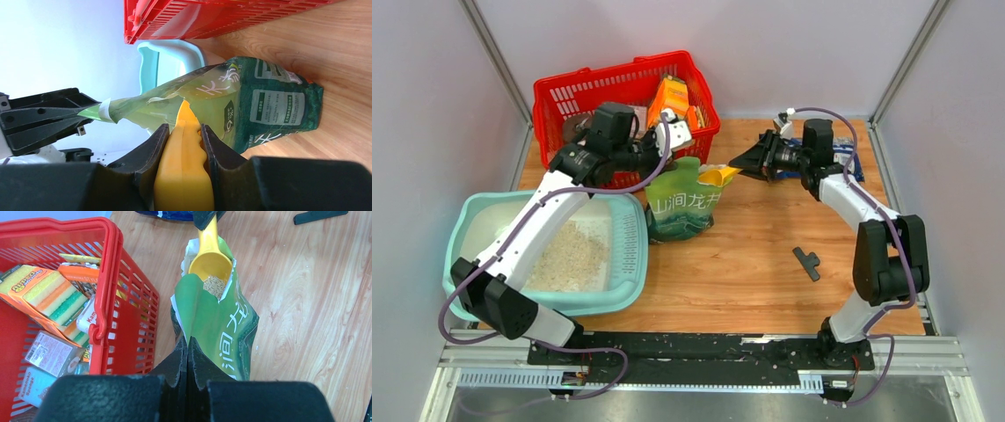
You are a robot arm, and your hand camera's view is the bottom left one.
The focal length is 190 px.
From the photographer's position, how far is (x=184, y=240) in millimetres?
476

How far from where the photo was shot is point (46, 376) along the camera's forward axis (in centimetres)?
38.2

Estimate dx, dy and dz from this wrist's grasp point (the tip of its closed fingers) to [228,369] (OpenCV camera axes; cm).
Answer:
(4.3, 3.8, 5.5)

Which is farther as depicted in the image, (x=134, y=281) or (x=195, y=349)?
(x=134, y=281)

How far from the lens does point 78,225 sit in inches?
9.66

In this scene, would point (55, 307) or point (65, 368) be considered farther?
point (65, 368)

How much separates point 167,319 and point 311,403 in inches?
17.00

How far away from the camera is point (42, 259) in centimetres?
34.5

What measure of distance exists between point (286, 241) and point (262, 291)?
0.410 ft

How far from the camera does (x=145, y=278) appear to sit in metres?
0.365

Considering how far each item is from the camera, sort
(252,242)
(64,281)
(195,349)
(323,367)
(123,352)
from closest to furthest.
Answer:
(195,349) → (123,352) → (64,281) → (323,367) → (252,242)

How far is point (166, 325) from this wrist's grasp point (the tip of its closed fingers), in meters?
0.310

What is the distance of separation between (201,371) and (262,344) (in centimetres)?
35.2

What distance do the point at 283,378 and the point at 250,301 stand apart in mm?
171

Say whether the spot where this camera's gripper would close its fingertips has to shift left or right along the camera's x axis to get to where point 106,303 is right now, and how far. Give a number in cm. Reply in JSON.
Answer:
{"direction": "left", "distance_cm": 9.8}

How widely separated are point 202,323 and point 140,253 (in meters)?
0.408

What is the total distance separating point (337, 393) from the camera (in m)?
0.355

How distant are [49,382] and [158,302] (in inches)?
10.92

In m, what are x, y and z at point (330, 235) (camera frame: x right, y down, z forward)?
(0.300, -0.177, 0.398)

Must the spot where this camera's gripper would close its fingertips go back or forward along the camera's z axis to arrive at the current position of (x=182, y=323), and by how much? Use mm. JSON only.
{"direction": "back", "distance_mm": 23}

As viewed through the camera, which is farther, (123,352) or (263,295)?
(263,295)

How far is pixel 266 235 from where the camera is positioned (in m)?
0.430

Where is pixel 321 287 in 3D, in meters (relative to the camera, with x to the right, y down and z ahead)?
(0.271, -0.063, 0.388)

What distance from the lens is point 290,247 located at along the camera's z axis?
0.413 metres

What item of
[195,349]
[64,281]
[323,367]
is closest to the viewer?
[195,349]

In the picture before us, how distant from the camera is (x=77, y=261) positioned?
1.042 feet

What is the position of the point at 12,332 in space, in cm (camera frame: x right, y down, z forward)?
(-36.6, 2.8, 38.7)
